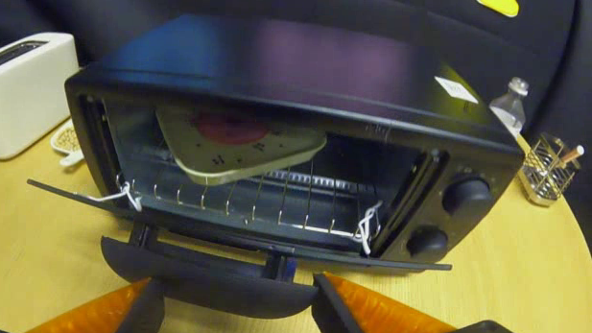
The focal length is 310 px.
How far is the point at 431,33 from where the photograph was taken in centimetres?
69.4

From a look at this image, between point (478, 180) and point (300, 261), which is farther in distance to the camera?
point (300, 261)

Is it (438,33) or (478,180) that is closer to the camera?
(478,180)

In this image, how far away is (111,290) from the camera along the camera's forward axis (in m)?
0.231

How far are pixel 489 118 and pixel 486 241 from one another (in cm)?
22.8

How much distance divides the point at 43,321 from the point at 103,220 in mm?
149

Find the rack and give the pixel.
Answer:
(264, 203)

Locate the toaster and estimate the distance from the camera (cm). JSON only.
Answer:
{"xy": [14, 88], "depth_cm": 30.2}

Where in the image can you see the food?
[235,141]

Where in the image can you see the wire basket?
[547, 167]

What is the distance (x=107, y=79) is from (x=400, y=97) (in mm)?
197

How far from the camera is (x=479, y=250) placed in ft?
1.085

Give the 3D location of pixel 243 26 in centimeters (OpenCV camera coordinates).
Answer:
(-5.1, -17.5, 30.7)

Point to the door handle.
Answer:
(211, 285)

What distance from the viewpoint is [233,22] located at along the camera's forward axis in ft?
1.045

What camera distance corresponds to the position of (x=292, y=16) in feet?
2.169

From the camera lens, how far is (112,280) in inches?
9.41

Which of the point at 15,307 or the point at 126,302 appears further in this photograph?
the point at 15,307

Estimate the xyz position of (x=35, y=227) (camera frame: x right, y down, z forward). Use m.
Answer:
(-0.289, 0.085, 0.260)

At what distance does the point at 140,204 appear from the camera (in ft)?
0.814

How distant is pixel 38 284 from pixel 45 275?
1.4 centimetres

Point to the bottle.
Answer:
(510,106)

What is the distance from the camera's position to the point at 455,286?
28.7cm
